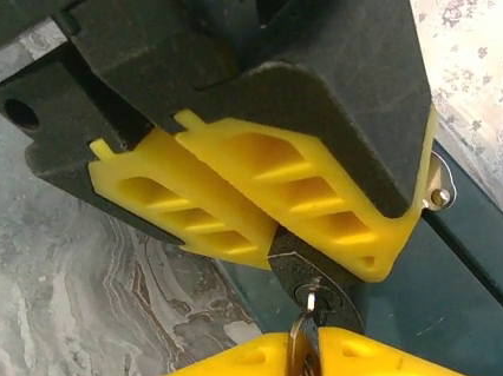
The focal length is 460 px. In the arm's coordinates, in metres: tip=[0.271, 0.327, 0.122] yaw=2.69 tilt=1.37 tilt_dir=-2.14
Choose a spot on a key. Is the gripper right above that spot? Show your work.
Key: at (327, 278)
Where the gripper would land: (305, 353)
Gap right in the image ~ -0.001 m
Gap up in the image ~ 0.012 m
Image right, in the arm's axes = (cos(yaw), sin(yaw)) = (cos(2.69), sin(2.69)) = (-0.900, 0.436)
Image up, in the arm's axes = (-sin(yaw), cos(yaw)) = (-0.436, -0.900)
Move = gap right * image right + gap up * image up = -0.001 * (-0.900, 0.436) + 0.012 * (-0.436, -0.900) = (-0.004, -0.011) m
Goal = tip + move = (0.271, 0.327) + (-0.004, -0.011) = (0.267, 0.316) m
Distance to move = sqrt((-0.004)**2 + (-0.011)**2) = 0.012 m
Lined up (within 0.02 m)? 0.012 < 0.02, so yes
